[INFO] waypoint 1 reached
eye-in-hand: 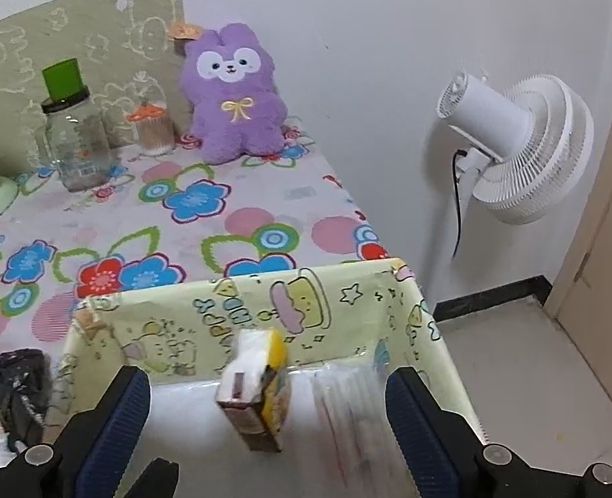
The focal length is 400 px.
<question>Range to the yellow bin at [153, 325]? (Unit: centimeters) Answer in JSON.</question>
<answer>{"estimate_cm": 22.5}</answer>
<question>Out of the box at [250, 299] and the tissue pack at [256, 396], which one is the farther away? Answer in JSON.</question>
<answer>{"estimate": "box"}</answer>
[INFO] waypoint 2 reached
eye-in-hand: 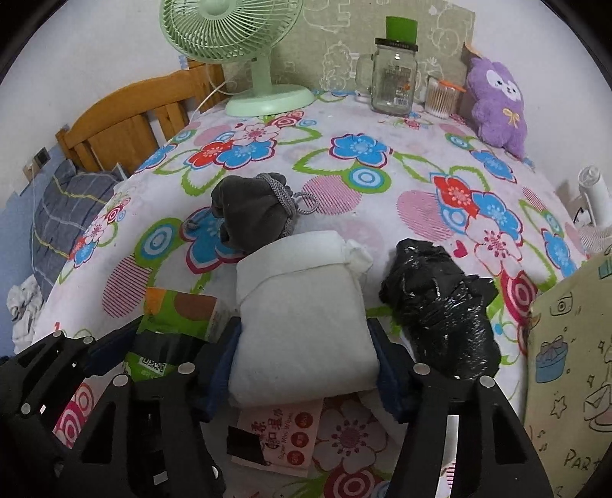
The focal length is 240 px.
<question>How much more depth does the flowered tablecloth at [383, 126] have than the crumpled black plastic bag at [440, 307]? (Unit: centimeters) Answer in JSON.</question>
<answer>{"estimate_cm": 18.9}</answer>
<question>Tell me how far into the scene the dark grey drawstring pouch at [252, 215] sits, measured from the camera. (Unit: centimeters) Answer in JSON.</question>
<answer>{"estimate_cm": 14.4}</answer>
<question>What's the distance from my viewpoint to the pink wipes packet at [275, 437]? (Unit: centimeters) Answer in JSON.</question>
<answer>{"estimate_cm": 9.3}</answer>
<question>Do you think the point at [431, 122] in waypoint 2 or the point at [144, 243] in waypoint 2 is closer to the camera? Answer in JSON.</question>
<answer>{"estimate": "point at [144, 243] in waypoint 2"}</answer>
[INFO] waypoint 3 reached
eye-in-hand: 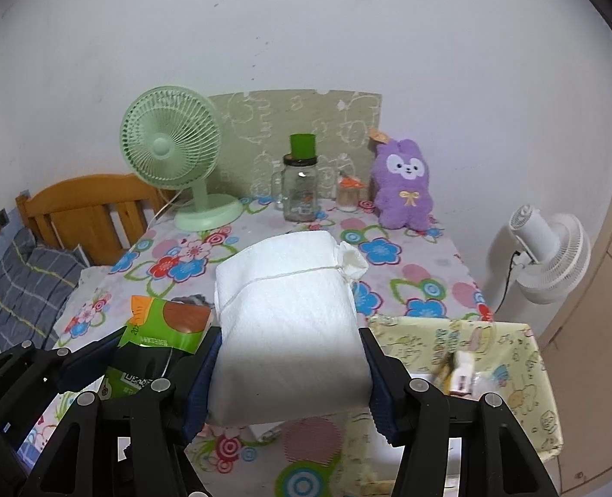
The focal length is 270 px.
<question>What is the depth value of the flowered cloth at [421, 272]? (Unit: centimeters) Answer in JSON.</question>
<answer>{"estimate_cm": 44.0}</answer>
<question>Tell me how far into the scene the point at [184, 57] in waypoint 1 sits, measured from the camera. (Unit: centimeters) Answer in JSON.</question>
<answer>{"estimate_cm": 57.7}</answer>
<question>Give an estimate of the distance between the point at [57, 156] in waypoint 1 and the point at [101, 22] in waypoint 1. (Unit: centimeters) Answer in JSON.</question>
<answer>{"estimate_cm": 23.0}</answer>
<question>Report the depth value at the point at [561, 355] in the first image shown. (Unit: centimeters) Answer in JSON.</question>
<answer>{"estimate_cm": 111.0}</answer>
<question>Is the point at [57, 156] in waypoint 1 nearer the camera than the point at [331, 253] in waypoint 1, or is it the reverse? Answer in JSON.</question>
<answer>{"estimate": "point at [331, 253] in waypoint 1"}</answer>
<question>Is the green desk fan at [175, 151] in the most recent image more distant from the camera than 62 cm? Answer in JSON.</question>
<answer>{"estimate": false}</answer>
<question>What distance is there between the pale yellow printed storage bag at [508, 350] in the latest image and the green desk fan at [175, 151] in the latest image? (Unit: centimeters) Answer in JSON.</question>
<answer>{"estimate_cm": 58.3}</answer>
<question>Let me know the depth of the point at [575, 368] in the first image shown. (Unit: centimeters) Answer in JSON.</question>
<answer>{"estimate_cm": 106.6}</answer>
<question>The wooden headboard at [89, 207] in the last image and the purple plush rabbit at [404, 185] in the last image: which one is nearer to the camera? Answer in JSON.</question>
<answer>{"estimate": "purple plush rabbit"}</answer>
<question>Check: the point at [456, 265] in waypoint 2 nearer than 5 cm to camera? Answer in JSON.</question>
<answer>{"estimate": false}</answer>
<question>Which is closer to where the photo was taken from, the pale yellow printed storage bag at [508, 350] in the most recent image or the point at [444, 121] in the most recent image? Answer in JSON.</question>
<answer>{"estimate": "pale yellow printed storage bag at [508, 350] in the most recent image"}</answer>
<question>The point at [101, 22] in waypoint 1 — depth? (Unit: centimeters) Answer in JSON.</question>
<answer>{"estimate_cm": 49.8}</answer>
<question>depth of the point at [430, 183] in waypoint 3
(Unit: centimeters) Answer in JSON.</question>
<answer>{"estimate_cm": 64.7}</answer>
